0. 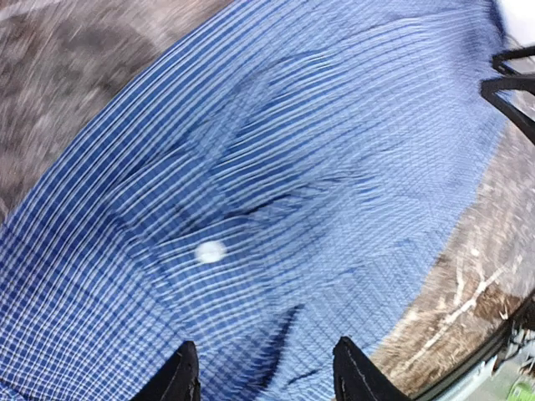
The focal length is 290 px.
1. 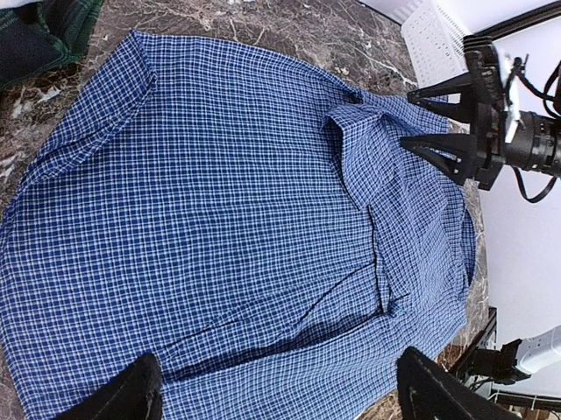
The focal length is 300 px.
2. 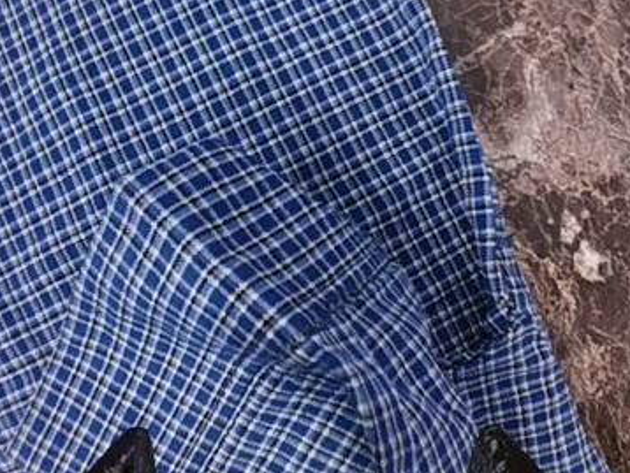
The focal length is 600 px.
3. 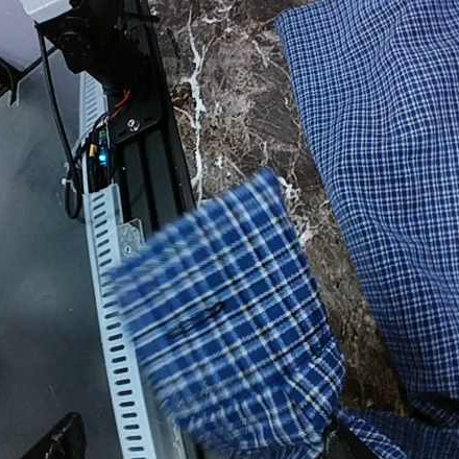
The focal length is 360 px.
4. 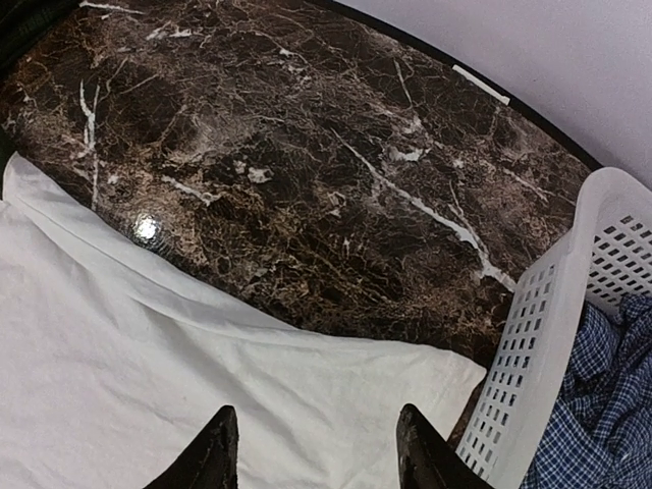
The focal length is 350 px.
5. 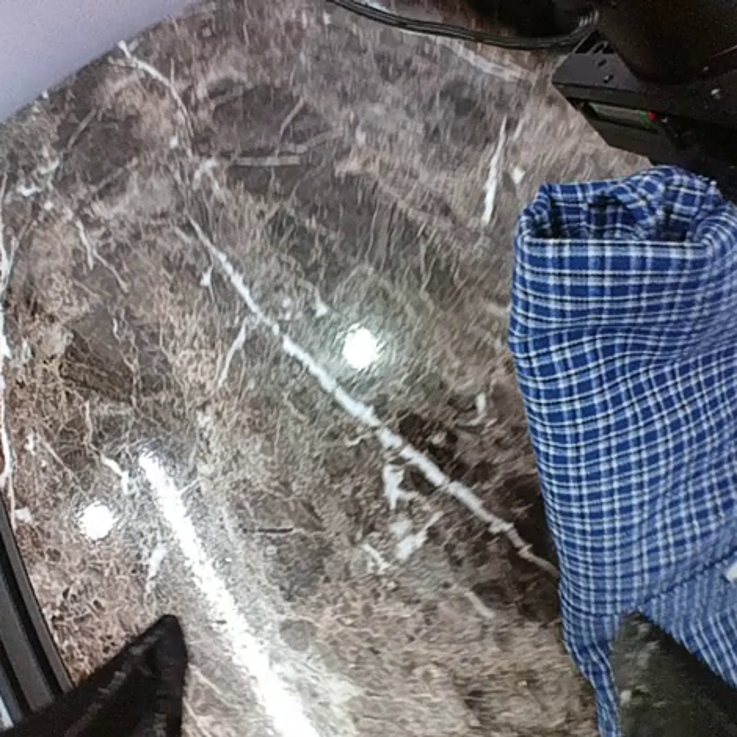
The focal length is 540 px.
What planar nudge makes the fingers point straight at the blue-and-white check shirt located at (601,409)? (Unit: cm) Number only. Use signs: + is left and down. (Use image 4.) [-19.2, +8.3]
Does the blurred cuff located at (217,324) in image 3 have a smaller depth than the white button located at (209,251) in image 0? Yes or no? yes
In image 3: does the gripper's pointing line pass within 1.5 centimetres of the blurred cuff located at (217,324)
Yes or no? no
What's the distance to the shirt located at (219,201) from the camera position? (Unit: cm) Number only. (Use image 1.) 25.1
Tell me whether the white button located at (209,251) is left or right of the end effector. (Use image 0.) left
